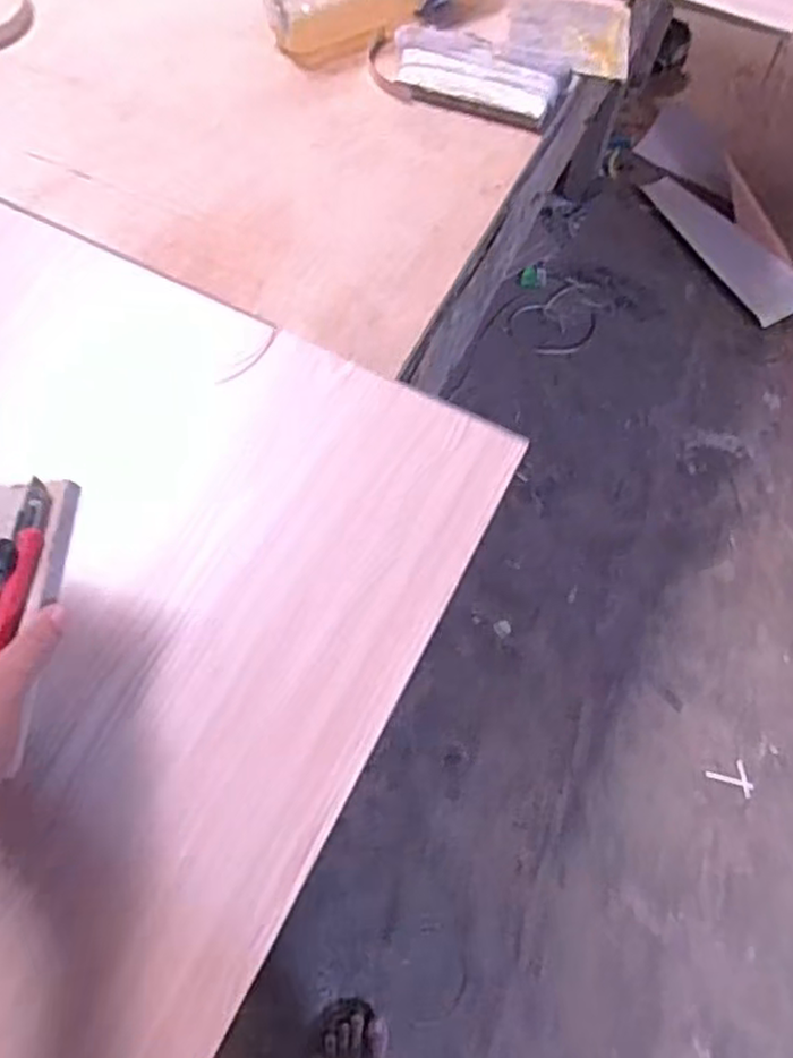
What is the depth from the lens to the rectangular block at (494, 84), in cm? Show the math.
Opposite edges: (394, 37), (569, 87)
Physical size parallel to the image plane ≈ 20.6 cm
Size in pixels = sqrt((569 - 394)^2 + (87 - 37)^2) = 182 px
Focal length ≈ 790 px
Depth = focal length * physical size / size in pixels = 790 * 20.6 / 182 = 89.4 cm
